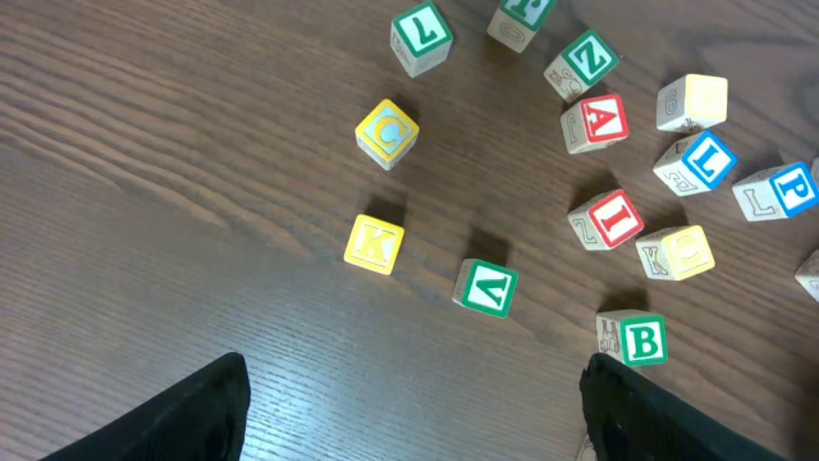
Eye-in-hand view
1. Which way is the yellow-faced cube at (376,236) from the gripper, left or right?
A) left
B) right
A) left
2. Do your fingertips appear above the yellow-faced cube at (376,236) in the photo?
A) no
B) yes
A) no
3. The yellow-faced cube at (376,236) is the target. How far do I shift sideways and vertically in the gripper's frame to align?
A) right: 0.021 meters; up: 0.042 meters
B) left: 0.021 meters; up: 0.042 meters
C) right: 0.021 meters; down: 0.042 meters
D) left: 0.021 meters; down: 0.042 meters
D) left: 0.021 meters; down: 0.042 meters
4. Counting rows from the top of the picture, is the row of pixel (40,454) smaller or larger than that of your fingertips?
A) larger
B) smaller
A) larger
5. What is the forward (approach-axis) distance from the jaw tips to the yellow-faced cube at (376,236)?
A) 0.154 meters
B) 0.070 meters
A) 0.154 meters
